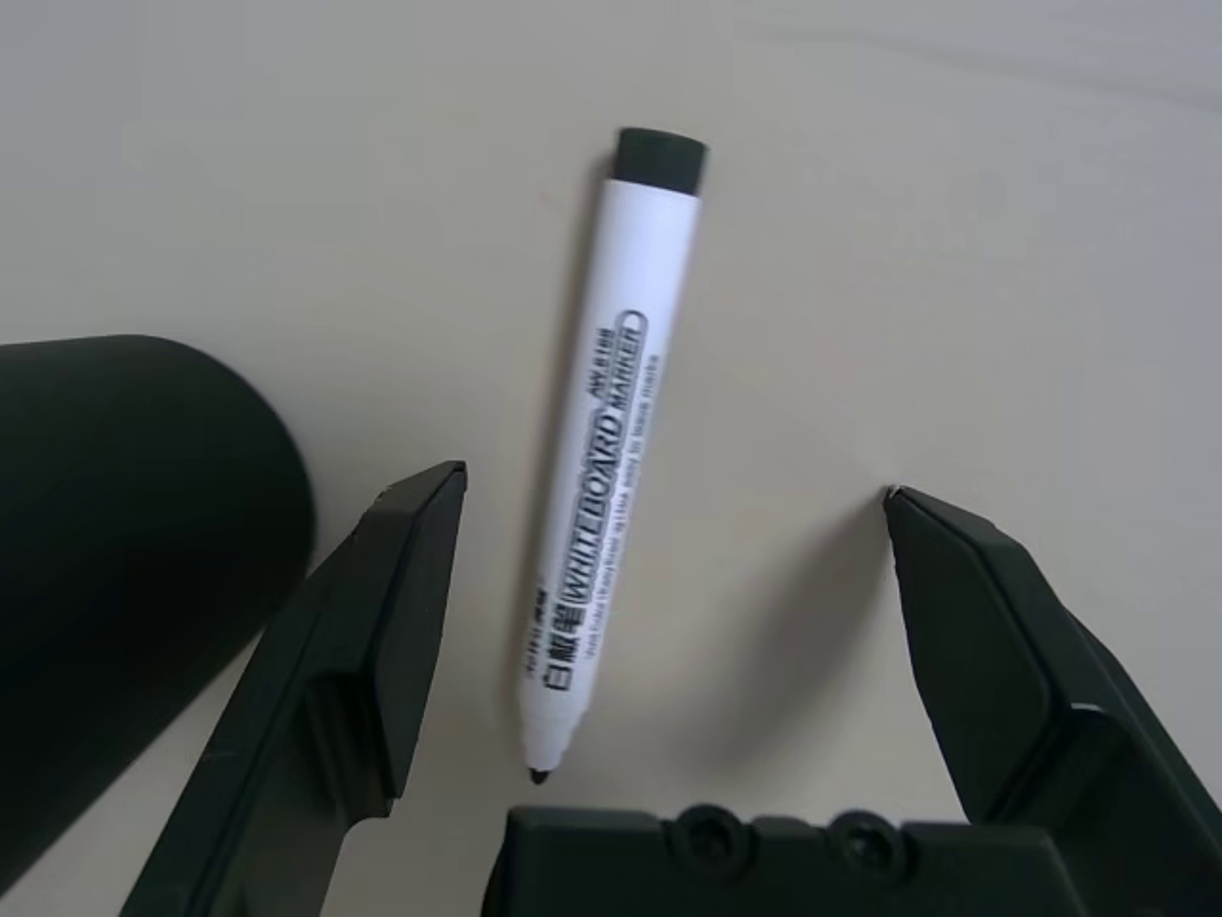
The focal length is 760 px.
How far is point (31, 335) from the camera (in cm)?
13.9
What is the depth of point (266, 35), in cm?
11.9
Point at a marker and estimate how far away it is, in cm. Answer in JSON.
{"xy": [600, 459], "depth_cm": 12.2}
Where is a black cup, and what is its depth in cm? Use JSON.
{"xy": [117, 533], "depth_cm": 9.8}
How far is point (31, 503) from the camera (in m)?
0.09
